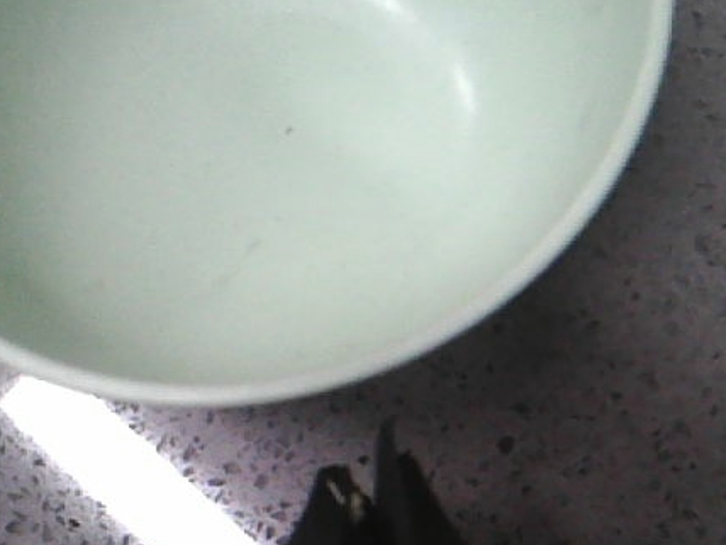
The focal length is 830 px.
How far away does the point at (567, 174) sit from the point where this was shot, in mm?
132 millimetres
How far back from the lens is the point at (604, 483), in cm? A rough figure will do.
16 centimetres
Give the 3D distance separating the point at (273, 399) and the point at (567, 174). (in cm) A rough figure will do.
6 centimetres
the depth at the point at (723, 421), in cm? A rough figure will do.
16 centimetres
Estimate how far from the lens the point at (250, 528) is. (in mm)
160 millimetres
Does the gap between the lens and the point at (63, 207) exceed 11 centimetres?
Yes
